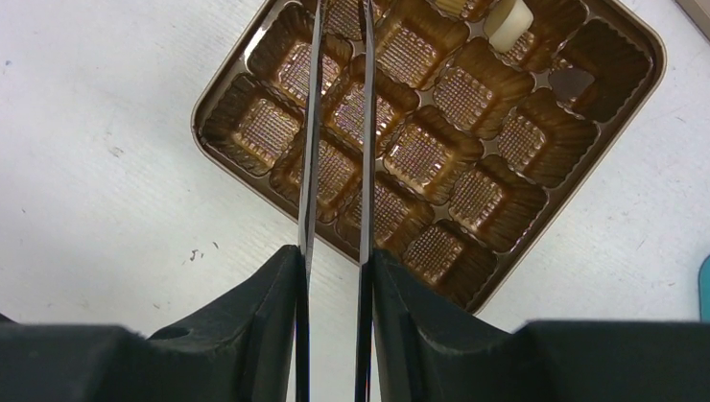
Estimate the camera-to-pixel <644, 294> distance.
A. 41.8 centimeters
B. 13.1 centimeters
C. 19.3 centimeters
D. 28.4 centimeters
D
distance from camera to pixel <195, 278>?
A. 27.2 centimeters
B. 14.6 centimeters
A
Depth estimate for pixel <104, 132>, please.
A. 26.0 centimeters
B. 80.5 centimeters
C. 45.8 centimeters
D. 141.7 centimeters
A
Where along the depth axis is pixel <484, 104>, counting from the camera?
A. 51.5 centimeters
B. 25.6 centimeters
B
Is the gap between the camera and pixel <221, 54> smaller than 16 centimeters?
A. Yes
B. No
B
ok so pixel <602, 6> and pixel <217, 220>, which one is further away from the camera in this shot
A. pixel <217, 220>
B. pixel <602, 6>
A
